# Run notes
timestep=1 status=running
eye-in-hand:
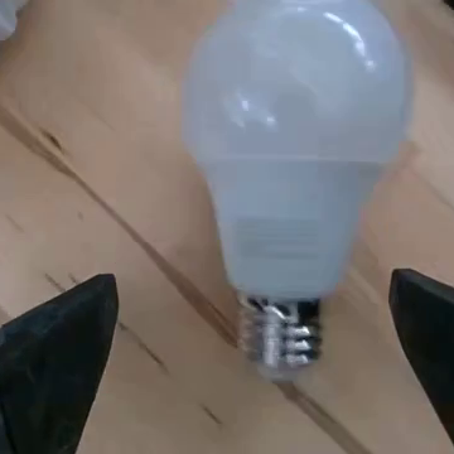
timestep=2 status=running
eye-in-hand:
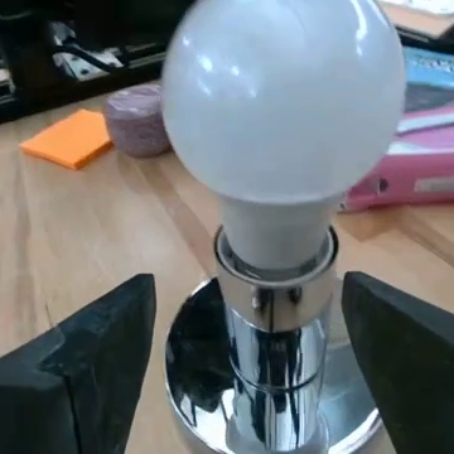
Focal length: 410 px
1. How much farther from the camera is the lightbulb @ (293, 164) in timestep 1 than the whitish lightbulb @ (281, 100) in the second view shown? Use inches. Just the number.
1.1
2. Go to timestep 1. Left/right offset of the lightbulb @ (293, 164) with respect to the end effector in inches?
right 0.3
